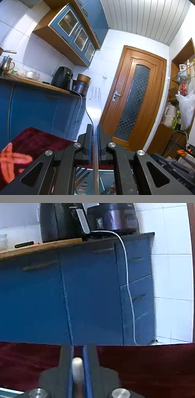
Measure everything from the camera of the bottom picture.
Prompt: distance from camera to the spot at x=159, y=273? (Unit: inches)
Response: 58.9 inches

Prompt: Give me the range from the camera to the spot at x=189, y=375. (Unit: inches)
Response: 12.8 inches

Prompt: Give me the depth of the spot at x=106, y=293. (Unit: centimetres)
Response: 116.0 centimetres

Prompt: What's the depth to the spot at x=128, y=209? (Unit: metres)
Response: 1.319 metres

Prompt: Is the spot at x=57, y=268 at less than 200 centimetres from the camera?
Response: yep

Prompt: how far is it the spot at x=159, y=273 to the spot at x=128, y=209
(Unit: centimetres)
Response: 46.4 centimetres

